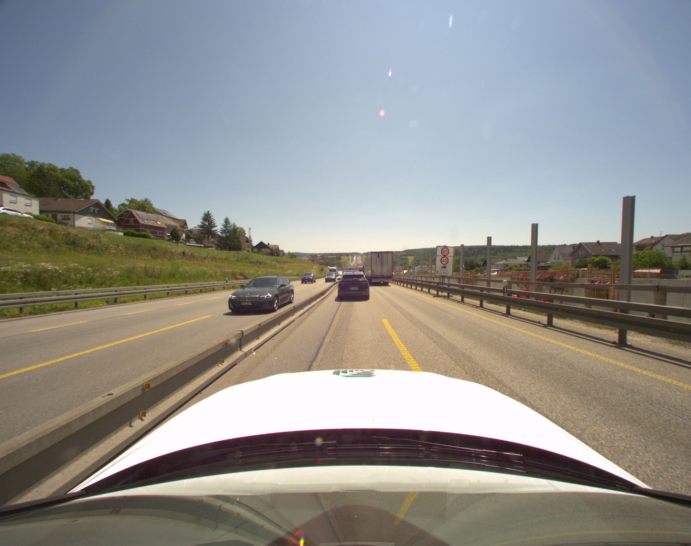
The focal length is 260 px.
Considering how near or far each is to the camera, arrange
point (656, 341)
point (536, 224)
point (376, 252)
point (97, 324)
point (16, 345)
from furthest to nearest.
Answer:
point (376, 252) > point (536, 224) > point (97, 324) > point (16, 345) > point (656, 341)

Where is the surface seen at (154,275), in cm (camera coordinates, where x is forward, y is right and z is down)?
(2336, -1767, 39)

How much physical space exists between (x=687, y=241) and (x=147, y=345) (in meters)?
116

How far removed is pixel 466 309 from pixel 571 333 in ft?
14.1

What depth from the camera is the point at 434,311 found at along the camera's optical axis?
10083mm

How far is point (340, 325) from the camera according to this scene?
7.59 meters

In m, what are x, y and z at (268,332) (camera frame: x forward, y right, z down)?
(6.07, -1.93, 1.43)

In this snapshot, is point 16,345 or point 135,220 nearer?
point 16,345

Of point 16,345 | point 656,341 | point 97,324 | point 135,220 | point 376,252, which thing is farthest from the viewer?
point 135,220

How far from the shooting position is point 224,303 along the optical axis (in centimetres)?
1423

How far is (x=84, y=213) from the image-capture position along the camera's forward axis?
6070 centimetres

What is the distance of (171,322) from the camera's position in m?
8.58

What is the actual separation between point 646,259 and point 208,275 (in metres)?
91.3

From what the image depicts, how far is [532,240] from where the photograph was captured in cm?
1475

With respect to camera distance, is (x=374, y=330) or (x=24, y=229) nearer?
(x=374, y=330)

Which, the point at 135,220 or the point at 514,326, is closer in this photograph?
the point at 514,326

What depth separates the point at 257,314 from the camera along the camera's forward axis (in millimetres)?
9799

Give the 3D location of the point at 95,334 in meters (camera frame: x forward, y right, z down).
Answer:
(6.88, -6.77, 1.67)

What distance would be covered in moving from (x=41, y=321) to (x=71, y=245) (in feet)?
119

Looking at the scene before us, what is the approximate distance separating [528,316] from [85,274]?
24.9 meters

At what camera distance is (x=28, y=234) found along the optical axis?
30324mm

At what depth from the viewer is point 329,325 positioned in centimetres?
755

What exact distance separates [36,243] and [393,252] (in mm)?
41012
